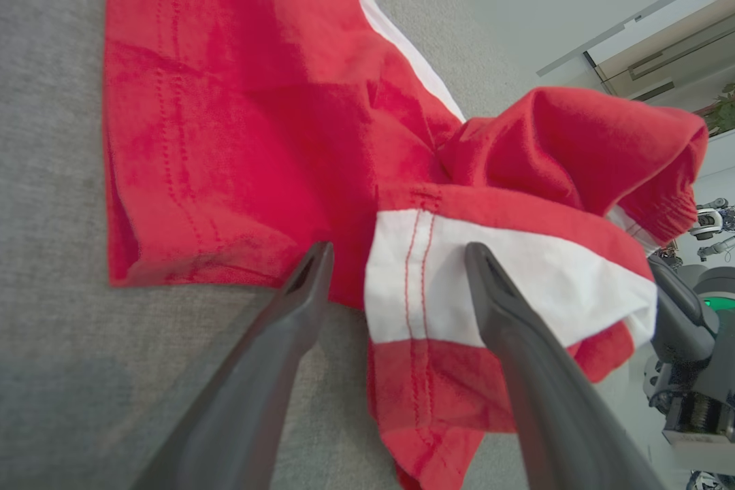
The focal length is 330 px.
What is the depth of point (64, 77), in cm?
7.9
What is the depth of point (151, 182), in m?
0.084
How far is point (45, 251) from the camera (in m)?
0.073
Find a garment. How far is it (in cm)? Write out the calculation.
Location: (289, 138)
Edges: (105, 142), (649, 337)
Apparent span = √((649 - 105)² + (337 - 142)²) = 578 px
Physical span ≈ 17.6 cm
Distance = focal length · physical span / apparent span = 330 · 17.6 / 578 = 10.0 cm
